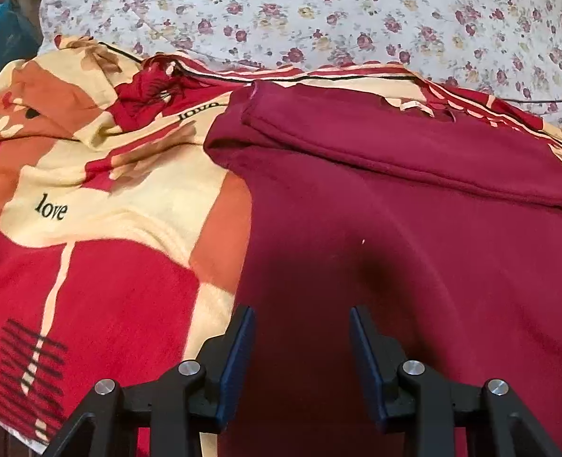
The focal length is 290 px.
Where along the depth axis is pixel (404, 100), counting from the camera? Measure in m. Around 0.372 meters
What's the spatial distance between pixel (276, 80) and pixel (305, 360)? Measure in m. Around 0.393 meters
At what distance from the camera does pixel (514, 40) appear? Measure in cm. Around 32.7 centimeters
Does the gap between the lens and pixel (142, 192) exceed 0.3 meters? Nope
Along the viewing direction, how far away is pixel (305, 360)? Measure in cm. Around 12.9 centimeters
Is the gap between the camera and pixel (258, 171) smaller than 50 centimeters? Yep
